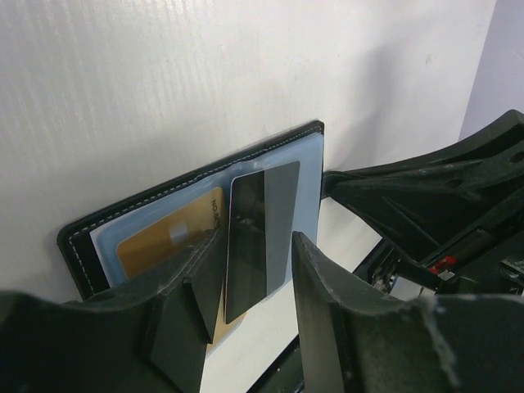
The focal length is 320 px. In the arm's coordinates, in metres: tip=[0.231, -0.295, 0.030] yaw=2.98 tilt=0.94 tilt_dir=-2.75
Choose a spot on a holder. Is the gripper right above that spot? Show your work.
Holder: at (75, 261)
Going straight down, the gripper lands at: (239, 225)
Gap right in the image: about -0.069 m
Gap up in the image: about 0.013 m (as if seen from straight overhead; perspective puts the point's pixel below the landing spot)
Image right, in the arm's axes = (cos(yaw), sin(yaw)) = (cos(2.98), sin(2.98)) = (-0.987, 0.161)
Image up, in the arm's axes = (-sin(yaw), cos(yaw)) = (-0.161, -0.987)
Move = gap right * image right + gap up * image up = -0.069 * (-0.987, 0.161) + 0.013 * (-0.161, -0.987) = (0.066, -0.024) m
New position = tip + move = (0.231, -0.295) + (0.066, -0.024) = (0.297, -0.319) m
Length of the move = sqrt(0.066^2 + (-0.024)^2) = 0.070 m
Lined up (within 0.02 m)? 0.070 >= 0.02, so no
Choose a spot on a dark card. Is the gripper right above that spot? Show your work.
Dark card: at (262, 217)
Going straight down, the gripper lands at: (239, 225)
Gap right in the image: about 0.018 m
Gap up in the image: about -0.002 m
Image right, in the arm's axes = (cos(yaw), sin(yaw)) = (cos(2.98), sin(2.98)) = (-0.987, 0.161)
Image up, in the arm's axes = (-sin(yaw), cos(yaw)) = (-0.161, -0.987)
Move = gap right * image right + gap up * image up = 0.018 * (-0.987, 0.161) + (-0.002) * (-0.161, -0.987) = (-0.017, 0.005) m
New position = tip + move = (0.231, -0.295) + (-0.017, 0.005) = (0.214, -0.290) m
Length of the move = sqrt((-0.017)^2 + 0.005^2) = 0.018 m
Lined up (within 0.02 m)? 0.018 < 0.02, so yes
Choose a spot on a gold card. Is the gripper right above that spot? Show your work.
Gold card: at (164, 246)
Going straight down, the gripper lands at: (239, 225)
Gap right in the image: about -0.037 m
Gap up in the image: about 0.004 m
Image right, in the arm's axes = (cos(yaw), sin(yaw)) = (cos(2.98), sin(2.98)) = (-0.987, 0.161)
Image up, in the arm's axes = (-sin(yaw), cos(yaw)) = (-0.161, -0.987)
Move = gap right * image right + gap up * image up = -0.037 * (-0.987, 0.161) + 0.004 * (-0.161, -0.987) = (0.036, -0.010) m
New position = tip + move = (0.231, -0.295) + (0.036, -0.010) = (0.267, -0.305) m
Length of the move = sqrt(0.036^2 + (-0.010)^2) = 0.037 m
Lined up (within 0.02 m)? 0.037 >= 0.02, so no
